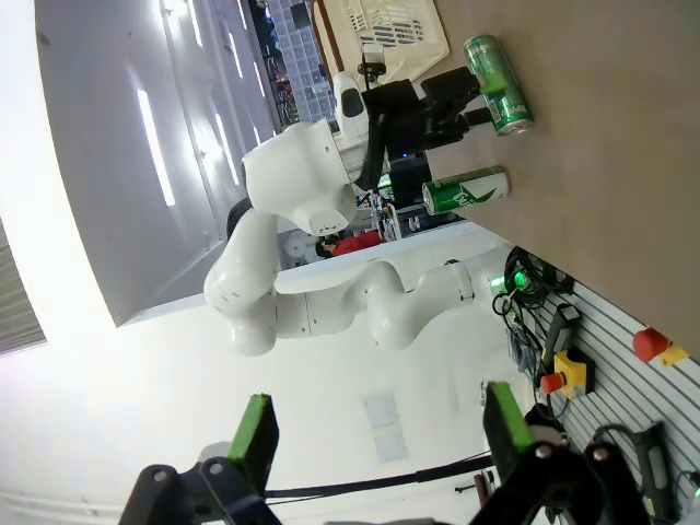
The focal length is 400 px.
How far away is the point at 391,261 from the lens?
70.65 inches

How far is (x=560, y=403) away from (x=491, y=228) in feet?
1.517

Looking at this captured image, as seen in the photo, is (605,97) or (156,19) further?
(156,19)

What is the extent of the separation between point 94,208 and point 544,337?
2.330m

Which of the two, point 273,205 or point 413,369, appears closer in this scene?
point 273,205

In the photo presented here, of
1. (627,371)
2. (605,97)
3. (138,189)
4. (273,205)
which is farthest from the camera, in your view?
(138,189)

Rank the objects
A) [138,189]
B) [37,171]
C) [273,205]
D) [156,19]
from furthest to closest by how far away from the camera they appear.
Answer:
1. [156,19]
2. [138,189]
3. [37,171]
4. [273,205]

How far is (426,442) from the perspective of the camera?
2.116 metres

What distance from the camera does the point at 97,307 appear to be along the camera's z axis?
1.902 meters

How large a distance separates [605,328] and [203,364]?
1873 mm

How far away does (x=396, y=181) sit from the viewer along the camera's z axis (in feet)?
8.837

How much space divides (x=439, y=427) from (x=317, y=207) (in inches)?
76.94

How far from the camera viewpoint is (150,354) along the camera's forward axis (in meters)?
1.945

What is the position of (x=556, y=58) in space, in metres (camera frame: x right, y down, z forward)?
(0.220, -0.227, 0.339)

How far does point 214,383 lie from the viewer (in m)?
1.976

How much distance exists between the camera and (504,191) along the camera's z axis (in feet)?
1.912

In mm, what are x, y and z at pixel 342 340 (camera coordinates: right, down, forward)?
(-38, 342, 1909)

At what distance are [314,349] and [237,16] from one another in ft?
18.068

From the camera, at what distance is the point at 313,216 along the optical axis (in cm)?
48.5

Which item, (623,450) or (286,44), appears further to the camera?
(286,44)

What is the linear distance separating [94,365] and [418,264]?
6.442 ft

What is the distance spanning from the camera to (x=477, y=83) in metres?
0.398

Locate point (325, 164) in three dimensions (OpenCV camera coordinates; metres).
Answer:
(-0.030, -0.124, 0.449)
